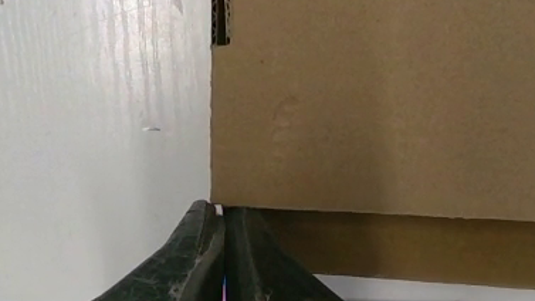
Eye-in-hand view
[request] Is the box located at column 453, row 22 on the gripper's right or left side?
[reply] I'd say right.
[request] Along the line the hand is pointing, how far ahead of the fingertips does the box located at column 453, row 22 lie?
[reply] That'd be 32mm.
